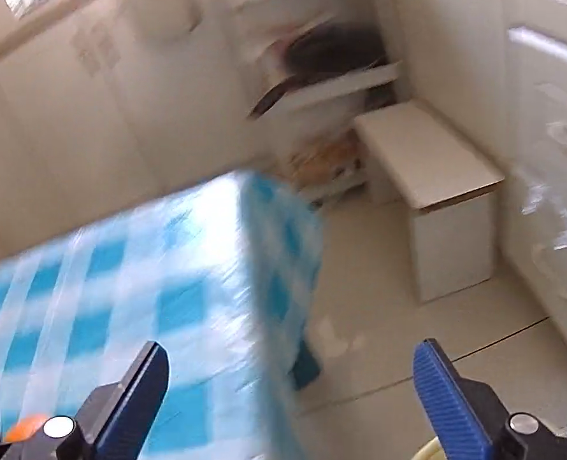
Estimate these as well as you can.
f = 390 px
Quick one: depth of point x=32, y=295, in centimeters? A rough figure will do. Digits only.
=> 44
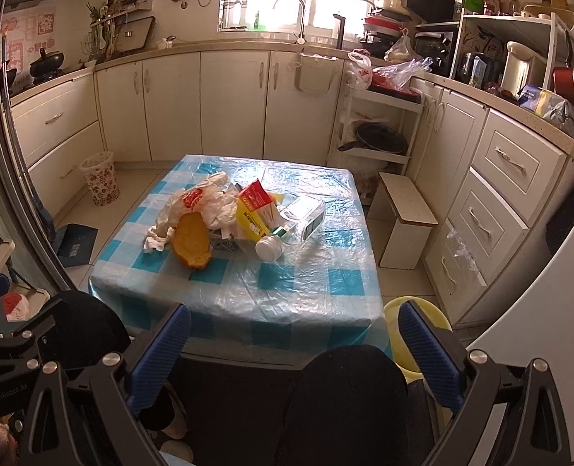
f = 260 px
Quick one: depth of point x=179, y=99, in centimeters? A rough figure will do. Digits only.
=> 119
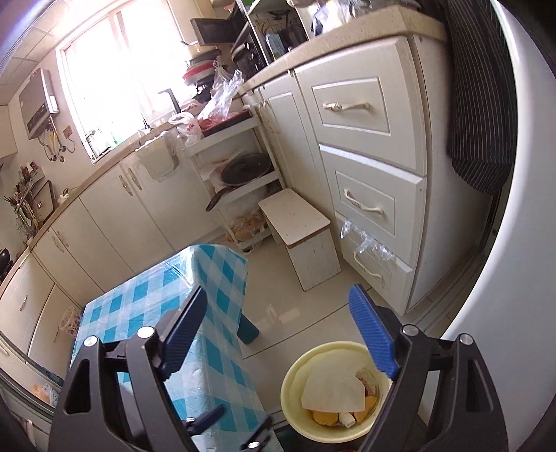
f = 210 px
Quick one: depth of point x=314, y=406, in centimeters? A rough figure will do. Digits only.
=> 37
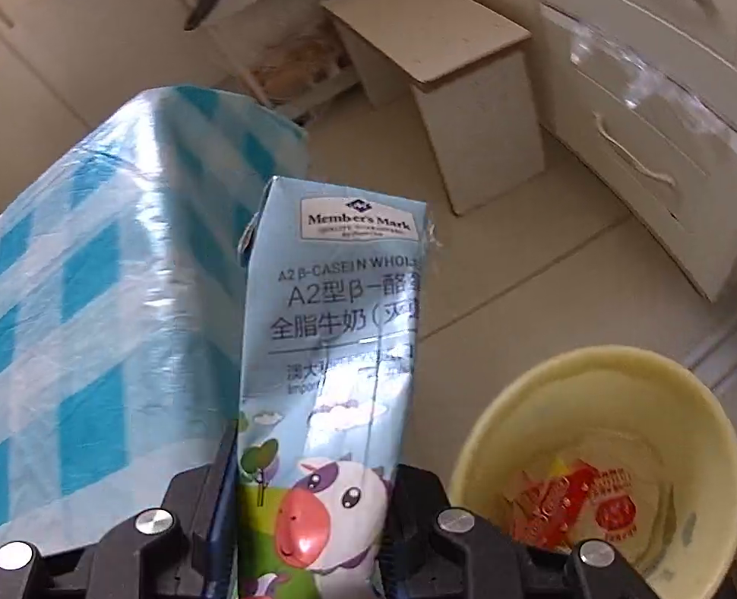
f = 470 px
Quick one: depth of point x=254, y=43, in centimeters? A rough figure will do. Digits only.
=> 80
